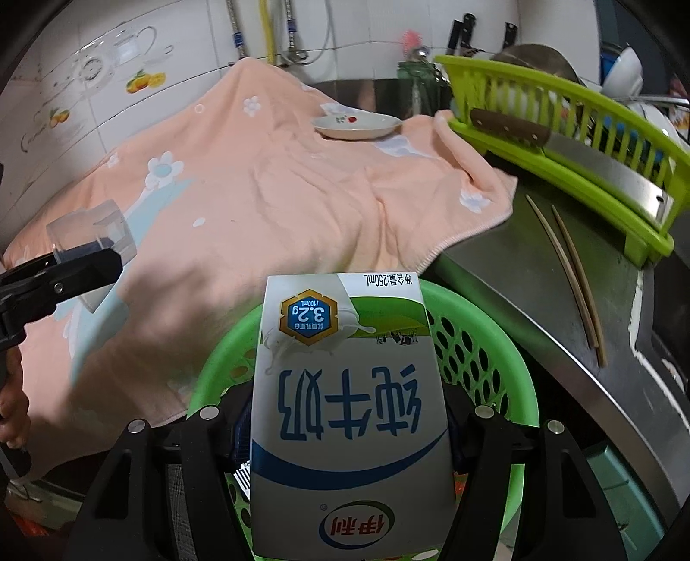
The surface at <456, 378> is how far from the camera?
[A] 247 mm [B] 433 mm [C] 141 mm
A
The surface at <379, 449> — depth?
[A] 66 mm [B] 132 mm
A
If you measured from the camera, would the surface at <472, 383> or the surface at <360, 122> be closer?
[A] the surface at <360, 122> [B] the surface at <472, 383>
B
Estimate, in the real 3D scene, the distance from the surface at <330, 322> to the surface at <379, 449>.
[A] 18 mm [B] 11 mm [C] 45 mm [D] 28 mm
C
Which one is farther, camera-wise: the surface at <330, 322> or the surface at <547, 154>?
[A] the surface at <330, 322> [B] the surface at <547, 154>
B
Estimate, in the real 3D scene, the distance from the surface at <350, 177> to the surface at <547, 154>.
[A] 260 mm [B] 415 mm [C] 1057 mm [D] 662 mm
A
